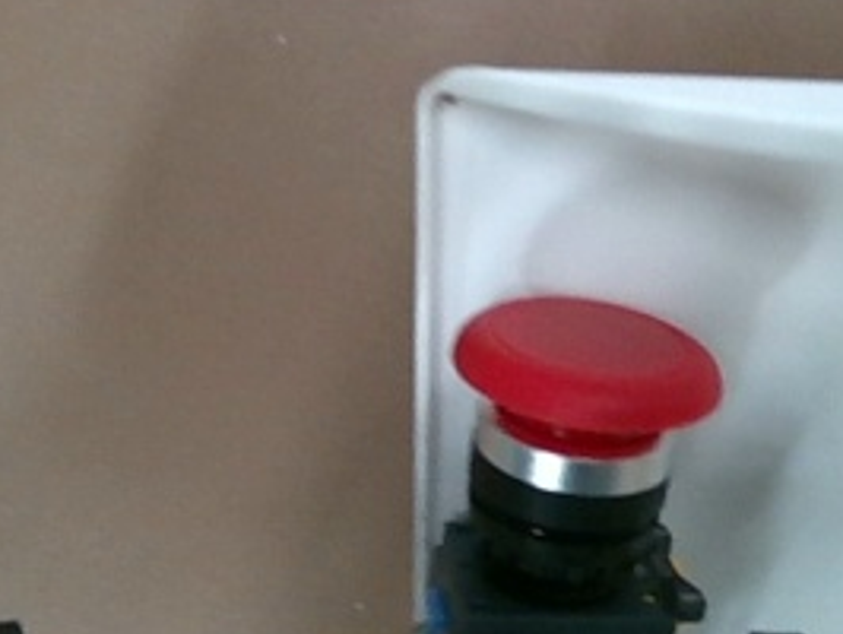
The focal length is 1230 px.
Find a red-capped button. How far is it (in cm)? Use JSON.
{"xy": [578, 372], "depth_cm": 16.2}
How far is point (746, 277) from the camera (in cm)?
17.5
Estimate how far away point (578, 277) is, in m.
0.18
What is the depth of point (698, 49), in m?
0.33
